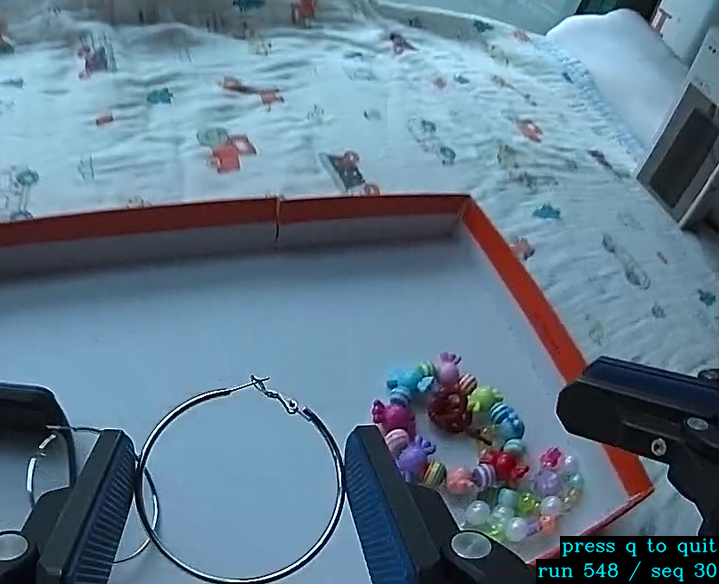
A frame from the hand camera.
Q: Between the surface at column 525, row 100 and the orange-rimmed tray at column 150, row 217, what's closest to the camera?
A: The orange-rimmed tray at column 150, row 217.
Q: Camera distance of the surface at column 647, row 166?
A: ~472 millimetres.
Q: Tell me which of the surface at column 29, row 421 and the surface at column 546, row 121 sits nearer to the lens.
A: The surface at column 29, row 421.
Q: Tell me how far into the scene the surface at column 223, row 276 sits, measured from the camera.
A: ~253 millimetres.
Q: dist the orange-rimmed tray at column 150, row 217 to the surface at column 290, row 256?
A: ~73 millimetres.
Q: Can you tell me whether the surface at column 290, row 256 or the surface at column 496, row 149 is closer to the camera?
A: The surface at column 290, row 256.
